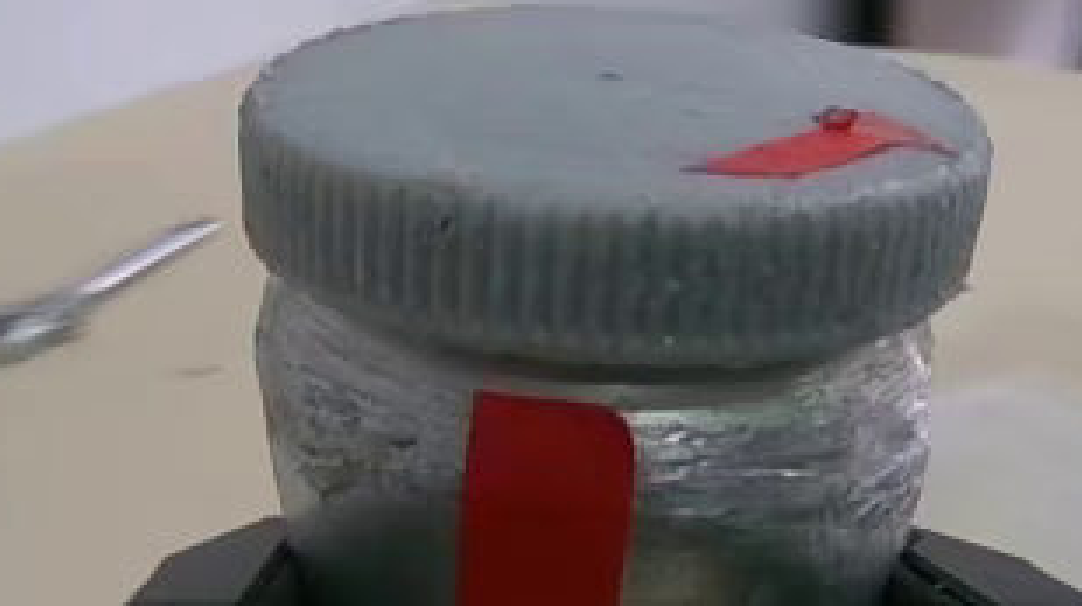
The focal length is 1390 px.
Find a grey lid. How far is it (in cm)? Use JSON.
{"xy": [477, 176], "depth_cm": 6.8}
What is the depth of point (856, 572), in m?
0.082
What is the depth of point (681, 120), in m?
0.078
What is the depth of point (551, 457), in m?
0.072
